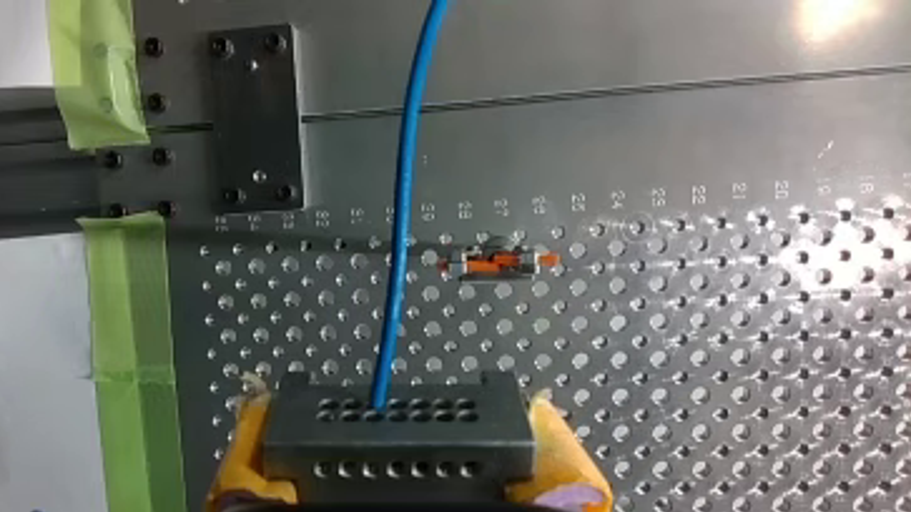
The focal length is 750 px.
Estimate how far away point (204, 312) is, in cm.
44.0
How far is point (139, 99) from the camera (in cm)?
43.2
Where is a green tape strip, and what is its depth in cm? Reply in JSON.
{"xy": [101, 71], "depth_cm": 42.9}
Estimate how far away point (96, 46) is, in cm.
42.9
